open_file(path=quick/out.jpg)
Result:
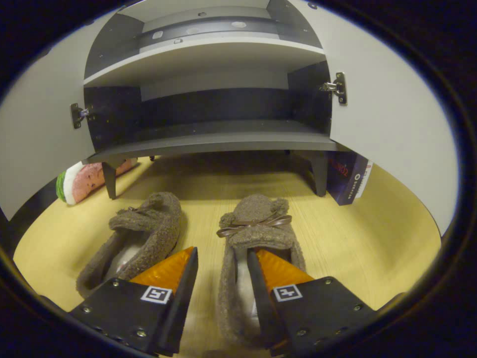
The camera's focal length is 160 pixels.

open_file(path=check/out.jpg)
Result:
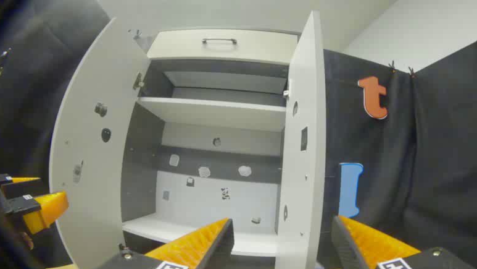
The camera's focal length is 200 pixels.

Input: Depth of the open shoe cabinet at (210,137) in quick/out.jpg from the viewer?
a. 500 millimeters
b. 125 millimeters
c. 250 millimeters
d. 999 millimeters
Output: c
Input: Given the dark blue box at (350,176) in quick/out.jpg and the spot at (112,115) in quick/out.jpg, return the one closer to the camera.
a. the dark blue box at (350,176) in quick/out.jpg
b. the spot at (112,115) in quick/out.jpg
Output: a
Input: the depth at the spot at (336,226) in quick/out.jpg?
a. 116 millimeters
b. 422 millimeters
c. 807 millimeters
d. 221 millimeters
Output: d
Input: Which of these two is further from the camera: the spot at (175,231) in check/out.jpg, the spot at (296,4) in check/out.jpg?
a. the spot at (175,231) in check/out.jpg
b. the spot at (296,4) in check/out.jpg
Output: b
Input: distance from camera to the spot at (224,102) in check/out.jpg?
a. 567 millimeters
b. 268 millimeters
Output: a
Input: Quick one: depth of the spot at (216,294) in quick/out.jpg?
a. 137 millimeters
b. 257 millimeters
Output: a
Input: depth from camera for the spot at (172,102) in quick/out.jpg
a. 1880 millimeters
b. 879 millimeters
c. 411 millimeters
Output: c
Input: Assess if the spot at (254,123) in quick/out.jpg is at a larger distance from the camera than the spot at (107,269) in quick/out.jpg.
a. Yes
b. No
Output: a
